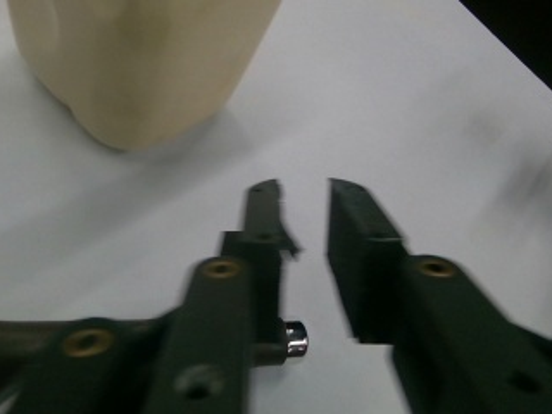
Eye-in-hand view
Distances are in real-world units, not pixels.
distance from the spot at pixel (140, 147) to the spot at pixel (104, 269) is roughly 5.7 cm
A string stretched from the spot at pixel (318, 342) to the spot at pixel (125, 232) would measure 10.0 cm.
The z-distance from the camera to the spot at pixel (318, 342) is 17.4 cm.
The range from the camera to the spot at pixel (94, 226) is 15.4 cm.
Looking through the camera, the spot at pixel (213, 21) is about 11.9 cm away.
